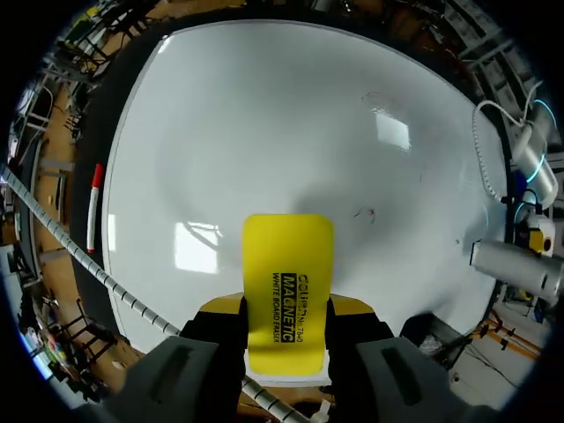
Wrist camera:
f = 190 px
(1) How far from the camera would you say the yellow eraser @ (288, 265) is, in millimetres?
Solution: About 92 mm from the camera.
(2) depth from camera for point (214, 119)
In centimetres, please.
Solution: Maybe 18.3 cm.
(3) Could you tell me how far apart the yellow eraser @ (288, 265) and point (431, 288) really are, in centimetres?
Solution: Straight line: 27.1 cm.
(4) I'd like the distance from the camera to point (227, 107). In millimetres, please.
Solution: 184 mm, roughly.
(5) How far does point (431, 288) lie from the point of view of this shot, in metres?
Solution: Around 0.210 m.
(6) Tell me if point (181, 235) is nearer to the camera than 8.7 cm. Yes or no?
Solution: no
